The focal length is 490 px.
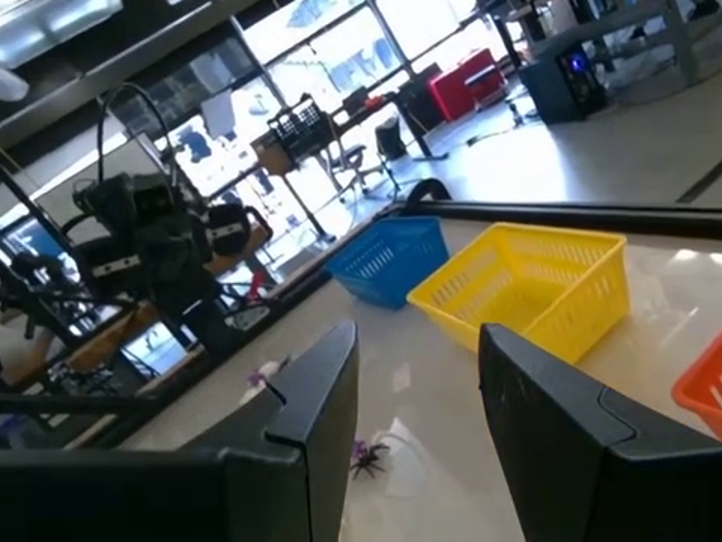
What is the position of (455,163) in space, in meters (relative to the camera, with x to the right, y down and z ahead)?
(0.773, -0.881, 3.980)

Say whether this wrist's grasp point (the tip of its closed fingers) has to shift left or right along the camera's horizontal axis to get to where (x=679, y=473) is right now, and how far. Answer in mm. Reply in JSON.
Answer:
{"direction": "right", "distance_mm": 17}

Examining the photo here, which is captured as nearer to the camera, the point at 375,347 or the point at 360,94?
the point at 375,347

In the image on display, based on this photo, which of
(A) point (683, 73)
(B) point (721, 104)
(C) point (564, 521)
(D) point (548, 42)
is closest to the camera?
(C) point (564, 521)

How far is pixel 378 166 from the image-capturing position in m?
3.554

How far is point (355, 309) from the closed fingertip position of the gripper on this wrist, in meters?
0.507

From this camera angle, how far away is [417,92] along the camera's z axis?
366.2cm

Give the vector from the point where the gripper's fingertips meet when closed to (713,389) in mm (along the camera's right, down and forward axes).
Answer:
(139, 34, 97)

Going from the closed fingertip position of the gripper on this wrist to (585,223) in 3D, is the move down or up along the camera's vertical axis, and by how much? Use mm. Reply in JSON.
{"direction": "up", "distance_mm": 66}

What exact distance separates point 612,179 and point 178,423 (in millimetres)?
2330

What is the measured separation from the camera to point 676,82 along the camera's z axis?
2.920 m

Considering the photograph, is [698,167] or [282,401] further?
[698,167]

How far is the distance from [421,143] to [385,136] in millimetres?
292

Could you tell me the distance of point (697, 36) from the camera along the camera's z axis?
2962 millimetres

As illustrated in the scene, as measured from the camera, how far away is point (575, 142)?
3011 mm

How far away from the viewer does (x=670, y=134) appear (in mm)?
2394

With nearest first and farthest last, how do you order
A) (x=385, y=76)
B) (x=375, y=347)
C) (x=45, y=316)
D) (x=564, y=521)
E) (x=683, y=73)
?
(x=564, y=521) < (x=375, y=347) < (x=45, y=316) < (x=683, y=73) < (x=385, y=76)

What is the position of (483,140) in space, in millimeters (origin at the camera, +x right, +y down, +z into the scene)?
(1018, -1078, 4007)

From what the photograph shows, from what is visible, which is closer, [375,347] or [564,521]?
[564,521]

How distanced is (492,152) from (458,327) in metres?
3.580

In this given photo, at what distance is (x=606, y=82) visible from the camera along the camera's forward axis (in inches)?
138.53

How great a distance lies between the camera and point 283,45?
11.244 feet

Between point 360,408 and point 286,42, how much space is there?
3509 millimetres

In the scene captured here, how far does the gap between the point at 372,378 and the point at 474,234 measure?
0.984 ft

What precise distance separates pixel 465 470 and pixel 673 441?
0.829 ft

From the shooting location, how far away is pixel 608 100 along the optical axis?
3.302 meters

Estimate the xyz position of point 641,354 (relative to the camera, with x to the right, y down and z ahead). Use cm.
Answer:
(16.8, 5.0, 28.5)
